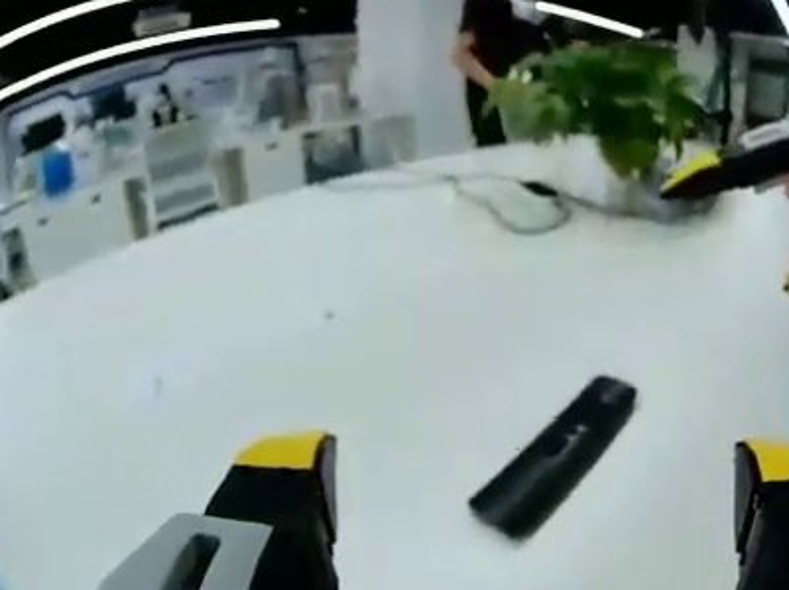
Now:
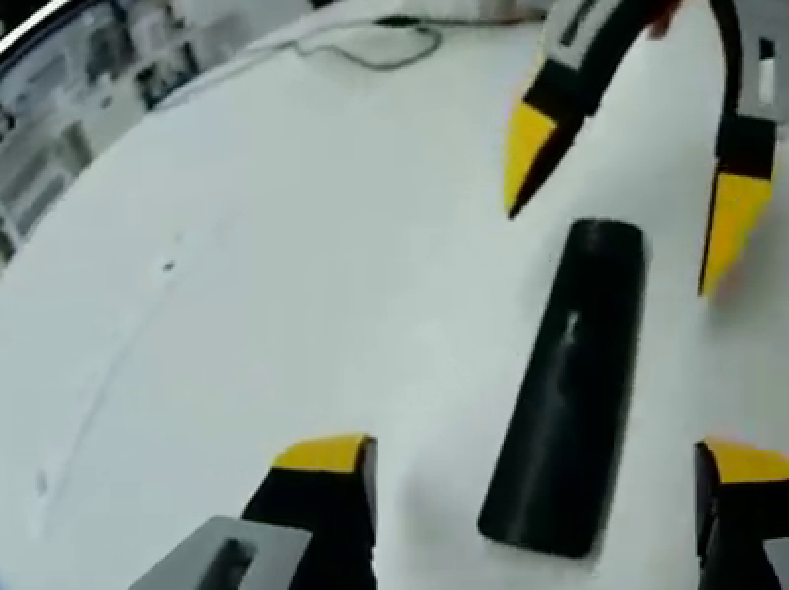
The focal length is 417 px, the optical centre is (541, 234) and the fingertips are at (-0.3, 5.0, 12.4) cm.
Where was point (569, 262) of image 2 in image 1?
[588, 394]
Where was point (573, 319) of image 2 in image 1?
[580, 429]
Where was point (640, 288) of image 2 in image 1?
[624, 423]
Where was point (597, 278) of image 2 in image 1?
[599, 406]
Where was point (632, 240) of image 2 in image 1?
[629, 398]
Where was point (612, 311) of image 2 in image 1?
[601, 431]
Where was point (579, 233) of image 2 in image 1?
[600, 385]
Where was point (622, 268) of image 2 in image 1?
[618, 410]
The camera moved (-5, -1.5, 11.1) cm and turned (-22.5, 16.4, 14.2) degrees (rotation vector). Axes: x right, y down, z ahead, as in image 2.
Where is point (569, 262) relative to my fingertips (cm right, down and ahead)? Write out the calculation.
Match in image 1: (588, 394)
Lens distortion: too large to triangulate
Depth by eye ~ 19.3 cm
Right of the camera = (x - centre x) * depth / focal length = (569 - 541) * 19.3 / 417 = 1.3 cm
Down from the camera = (y - centre y) * depth / focal length = (262 - 234) * 19.3 / 417 = 1.3 cm
Offset = (right, down, depth) - fingertips = (1.3, 1.3, 19.3) - (-0.3, 5.0, 12.4) = (1.6, -3.7, 6.9) cm
Would closing now pinch that exact spot? no
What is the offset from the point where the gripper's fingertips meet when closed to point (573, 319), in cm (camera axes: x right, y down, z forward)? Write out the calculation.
Match in image 1: (580, 429)
Lens distortion: too large to triangulate
Depth by eye ~ 17.0 cm
Right of the camera = (x - centre x) * depth / focal length = (573 - 541) * 17.0 / 417 = 1.3 cm
Down from the camera = (y - centre y) * depth / focal length = (319 - 234) * 17.0 / 417 = 3.5 cm
Offset = (right, down, depth) - fingertips = (1.3, 3.5, 17.0) - (-0.3, 5.0, 12.4) = (1.6, -1.5, 4.6) cm
Would closing now pinch that exact spot? no
